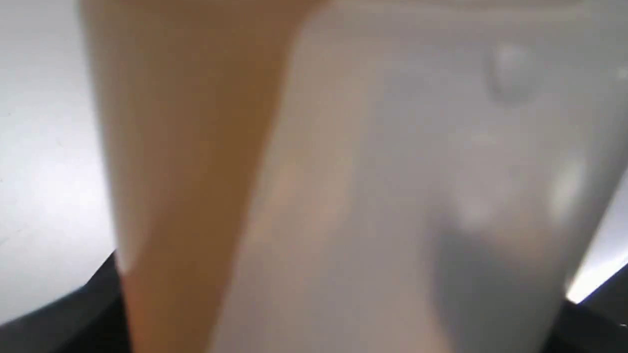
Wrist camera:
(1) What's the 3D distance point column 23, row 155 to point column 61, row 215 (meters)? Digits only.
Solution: 0.077
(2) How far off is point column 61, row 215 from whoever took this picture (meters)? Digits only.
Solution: 0.345
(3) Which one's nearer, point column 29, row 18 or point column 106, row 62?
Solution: point column 29, row 18
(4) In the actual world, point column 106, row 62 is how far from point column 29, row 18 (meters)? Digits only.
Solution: 0.063
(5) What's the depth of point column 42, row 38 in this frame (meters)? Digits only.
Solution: 0.256
